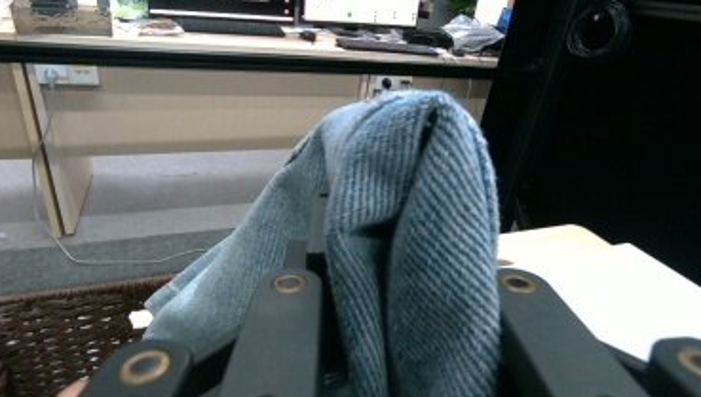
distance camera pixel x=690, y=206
1146 mm
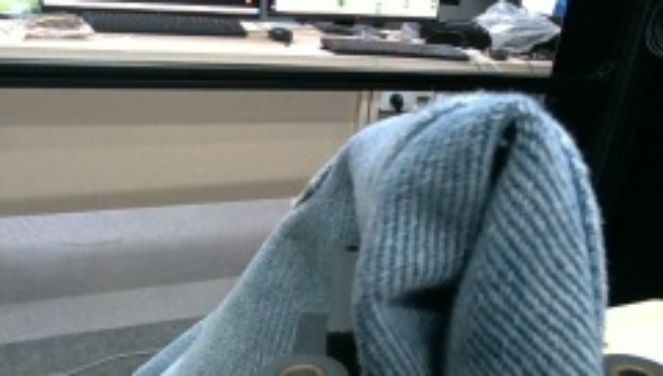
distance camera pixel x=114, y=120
1623 mm
